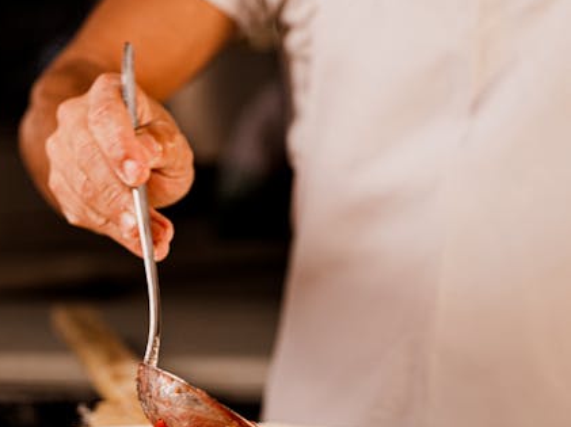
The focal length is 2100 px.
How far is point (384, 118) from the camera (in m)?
1.707
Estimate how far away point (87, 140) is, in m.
1.396
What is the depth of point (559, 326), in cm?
167.0
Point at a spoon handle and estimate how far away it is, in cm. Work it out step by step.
Position in the image: (143, 214)
Endpoints: (126, 44), (153, 366)
Apparent size = sqrt((153 - 126)^2 + (366 - 44)^2) = 323 px
Physical size: about 21.2 cm
Depth = focal length * physical size / apparent size = 2100 * 21.2 / 323 = 137.8 cm
